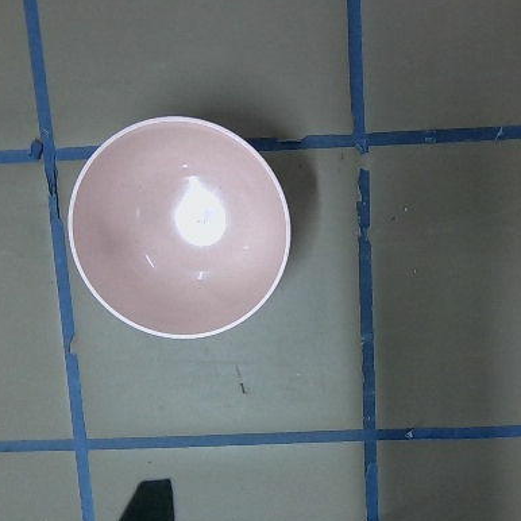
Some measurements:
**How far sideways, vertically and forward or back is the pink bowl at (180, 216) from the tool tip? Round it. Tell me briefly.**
11 centimetres to the left, 6 centimetres up and 33 centimetres forward in the hand's frame.

